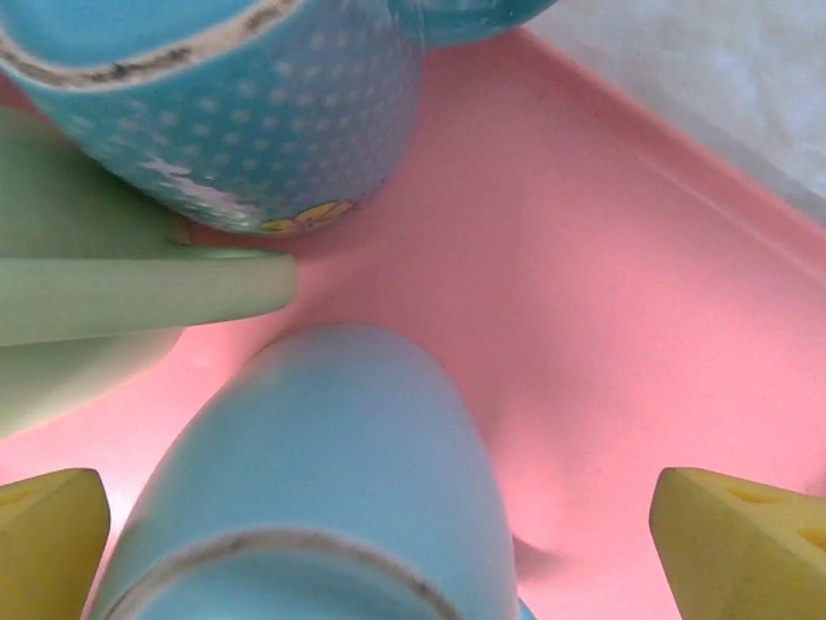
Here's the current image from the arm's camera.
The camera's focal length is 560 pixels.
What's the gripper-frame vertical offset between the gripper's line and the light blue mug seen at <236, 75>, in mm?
Up 66 millimetres.
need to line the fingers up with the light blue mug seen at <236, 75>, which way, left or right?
Left.
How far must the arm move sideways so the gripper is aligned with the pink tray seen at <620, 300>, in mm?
Right 75 millimetres.
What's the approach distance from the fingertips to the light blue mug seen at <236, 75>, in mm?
~9 millimetres.
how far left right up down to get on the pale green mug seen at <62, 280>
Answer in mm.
Left 51 millimetres, up 34 millimetres.
